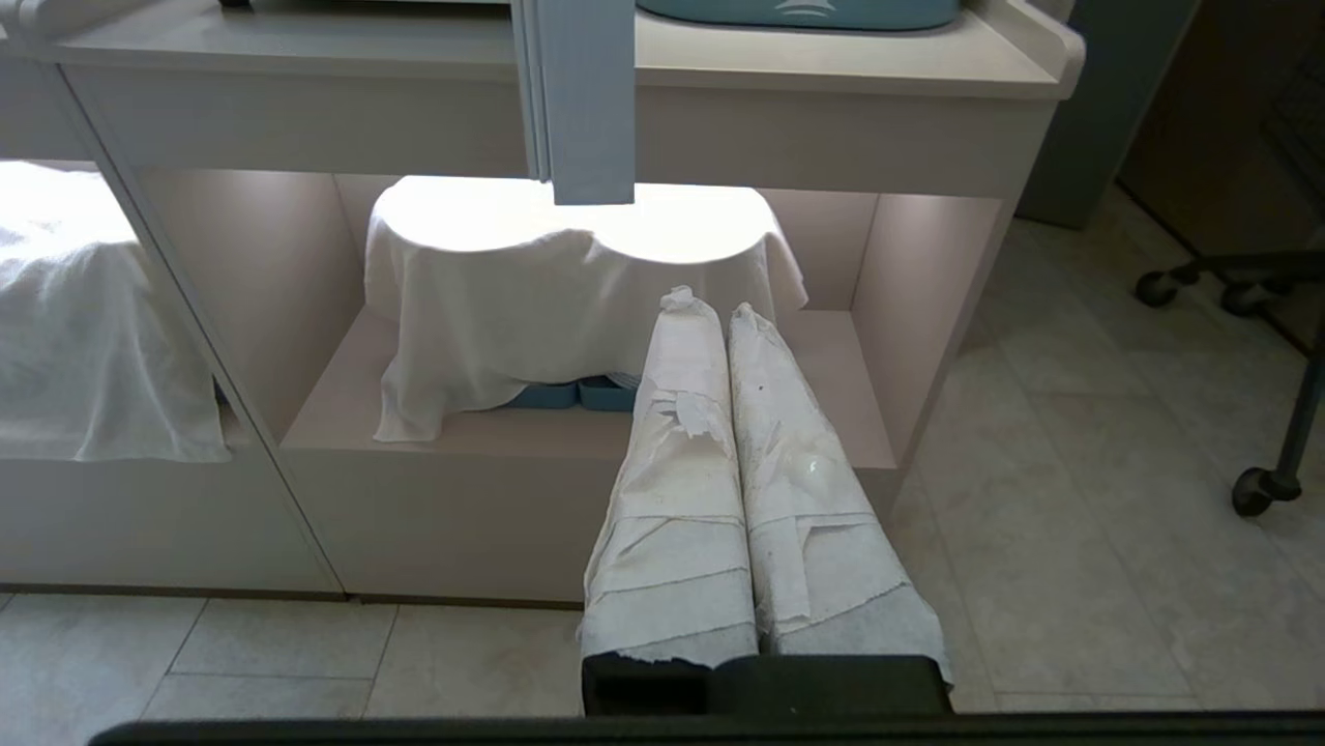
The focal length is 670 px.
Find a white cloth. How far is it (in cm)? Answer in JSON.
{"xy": [518, 283], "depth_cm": 81.7}
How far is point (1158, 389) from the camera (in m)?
1.595
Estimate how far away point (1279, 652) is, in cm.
116.3
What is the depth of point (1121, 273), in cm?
190.6
